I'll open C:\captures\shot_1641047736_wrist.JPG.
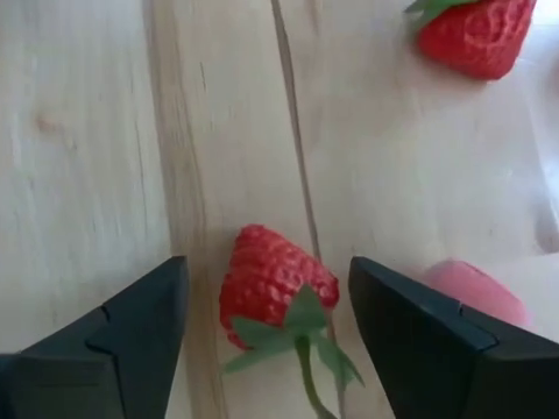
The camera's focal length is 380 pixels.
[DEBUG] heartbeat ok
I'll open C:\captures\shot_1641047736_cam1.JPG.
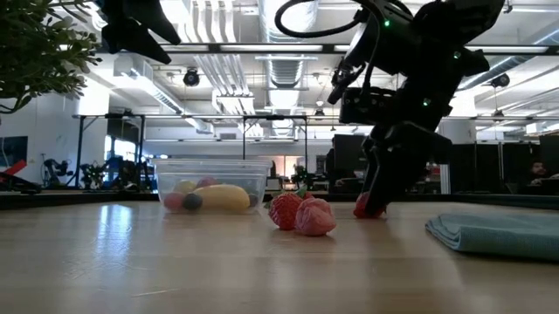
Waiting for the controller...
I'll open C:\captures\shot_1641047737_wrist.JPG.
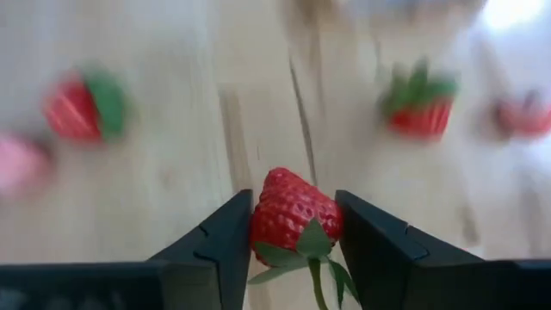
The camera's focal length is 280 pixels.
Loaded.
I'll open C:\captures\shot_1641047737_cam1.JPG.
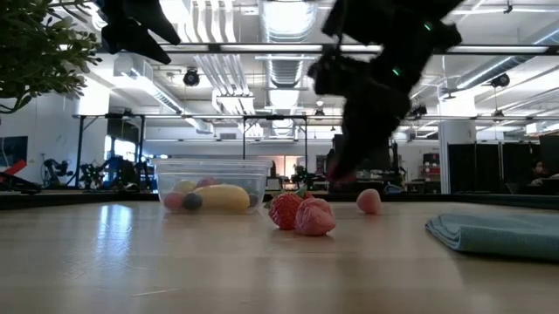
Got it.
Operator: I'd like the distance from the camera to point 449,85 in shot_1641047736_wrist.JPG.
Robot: It's 13.7 cm away.
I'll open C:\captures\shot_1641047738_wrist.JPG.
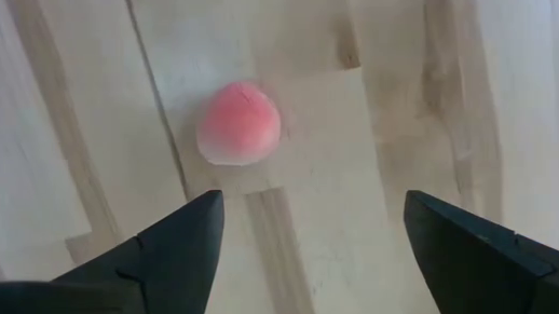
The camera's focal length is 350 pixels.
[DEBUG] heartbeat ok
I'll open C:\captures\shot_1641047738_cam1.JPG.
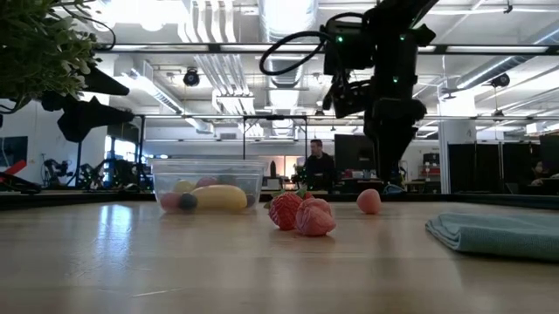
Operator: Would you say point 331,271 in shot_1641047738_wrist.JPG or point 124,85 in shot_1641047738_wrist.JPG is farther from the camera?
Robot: I think point 331,271 in shot_1641047738_wrist.JPG.
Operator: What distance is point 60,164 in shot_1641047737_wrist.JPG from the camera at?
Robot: It's 14.2 cm away.
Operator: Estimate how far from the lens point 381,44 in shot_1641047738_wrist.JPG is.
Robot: 14.6 cm.
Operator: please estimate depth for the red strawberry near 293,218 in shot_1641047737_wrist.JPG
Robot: 8.4 cm, roughly.
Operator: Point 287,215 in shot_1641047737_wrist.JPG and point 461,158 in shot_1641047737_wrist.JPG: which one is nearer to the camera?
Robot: Looks like point 287,215 in shot_1641047737_wrist.JPG.
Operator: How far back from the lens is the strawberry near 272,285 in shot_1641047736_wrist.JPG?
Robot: Approximately 9.8 cm.
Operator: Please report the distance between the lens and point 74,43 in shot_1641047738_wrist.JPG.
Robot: The camera is 14.1 cm from point 74,43 in shot_1641047738_wrist.JPG.
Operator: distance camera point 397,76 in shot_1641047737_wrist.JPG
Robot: That's 16.1 cm.
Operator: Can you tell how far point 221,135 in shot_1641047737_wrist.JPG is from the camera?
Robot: Roughly 15.0 cm.
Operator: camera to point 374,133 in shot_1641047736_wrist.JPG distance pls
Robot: About 13.0 cm.
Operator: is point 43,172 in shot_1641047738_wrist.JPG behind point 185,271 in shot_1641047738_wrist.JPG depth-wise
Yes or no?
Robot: yes
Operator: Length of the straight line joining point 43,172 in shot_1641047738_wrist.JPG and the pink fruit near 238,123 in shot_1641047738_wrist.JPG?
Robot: Just about 8.7 cm.
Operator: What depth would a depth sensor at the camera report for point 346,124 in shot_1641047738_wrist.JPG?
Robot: Roughly 15.4 cm.
